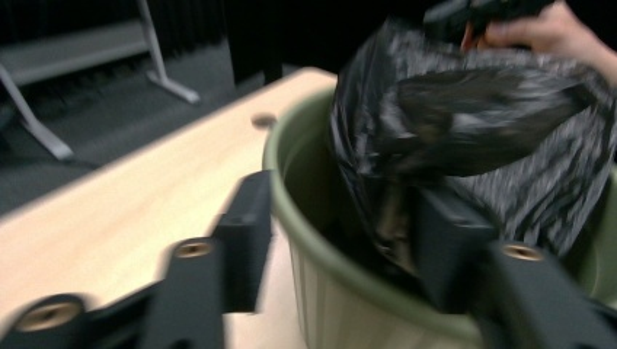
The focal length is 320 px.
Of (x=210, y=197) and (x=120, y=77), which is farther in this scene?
(x=120, y=77)

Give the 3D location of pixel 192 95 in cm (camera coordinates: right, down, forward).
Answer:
(-67.1, -46.2, 184.8)

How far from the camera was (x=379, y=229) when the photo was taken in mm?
97

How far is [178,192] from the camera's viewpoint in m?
0.428

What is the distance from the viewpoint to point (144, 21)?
1.767 meters

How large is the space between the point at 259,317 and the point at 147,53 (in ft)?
7.792

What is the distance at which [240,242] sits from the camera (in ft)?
0.245

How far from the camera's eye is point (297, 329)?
0.302 metres

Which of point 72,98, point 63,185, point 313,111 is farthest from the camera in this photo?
point 72,98

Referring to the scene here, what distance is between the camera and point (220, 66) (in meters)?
2.260

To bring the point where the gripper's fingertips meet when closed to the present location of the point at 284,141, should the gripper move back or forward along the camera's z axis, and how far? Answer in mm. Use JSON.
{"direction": "forward", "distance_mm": 102}

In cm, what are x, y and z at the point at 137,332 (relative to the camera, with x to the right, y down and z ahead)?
(-3.3, 3.1, 6.2)

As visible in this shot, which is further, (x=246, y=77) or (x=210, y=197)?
(x=246, y=77)

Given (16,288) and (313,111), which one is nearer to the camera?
(313,111)

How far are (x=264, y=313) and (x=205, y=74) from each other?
210.3 cm

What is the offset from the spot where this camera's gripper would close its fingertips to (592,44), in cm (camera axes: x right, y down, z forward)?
(24.9, -12.4, 17.2)

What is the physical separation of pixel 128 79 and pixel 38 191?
3.344ft

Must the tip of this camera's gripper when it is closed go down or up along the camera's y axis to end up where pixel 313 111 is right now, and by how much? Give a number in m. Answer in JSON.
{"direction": "up", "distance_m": 0.055}

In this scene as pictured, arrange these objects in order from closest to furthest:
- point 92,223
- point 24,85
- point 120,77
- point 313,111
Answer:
point 313,111, point 92,223, point 24,85, point 120,77

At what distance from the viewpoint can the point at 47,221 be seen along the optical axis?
0.381m

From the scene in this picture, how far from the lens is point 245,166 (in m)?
0.476

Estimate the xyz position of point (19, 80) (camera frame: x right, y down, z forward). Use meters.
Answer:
(-1.393, -0.452, 1.517)

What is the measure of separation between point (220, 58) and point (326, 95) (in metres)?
2.341

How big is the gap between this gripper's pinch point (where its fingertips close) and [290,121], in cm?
12.1

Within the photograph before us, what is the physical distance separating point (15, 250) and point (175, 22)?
224.9 centimetres

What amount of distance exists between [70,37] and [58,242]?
5.692ft

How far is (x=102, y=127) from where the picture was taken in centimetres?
163.2
